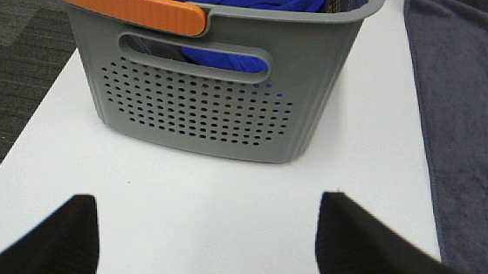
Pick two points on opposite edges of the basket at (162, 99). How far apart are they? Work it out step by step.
Physical size ≈ 22.4 cm
Edge pixels: (76, 41), (353, 41)
Size in the image = 353 - 76 = 277 px
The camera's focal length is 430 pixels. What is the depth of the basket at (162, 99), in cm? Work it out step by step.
Depth = focal length * physical size / size in the image = 430 * 22.4 / 277 = 34.8 cm
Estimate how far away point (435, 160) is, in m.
0.454
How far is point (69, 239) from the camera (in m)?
0.096
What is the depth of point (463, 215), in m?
0.412
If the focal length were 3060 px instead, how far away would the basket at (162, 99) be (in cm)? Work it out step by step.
Depth = focal length * physical size / size in the image = 3060 * 22.4 / 277 = 247.5 cm
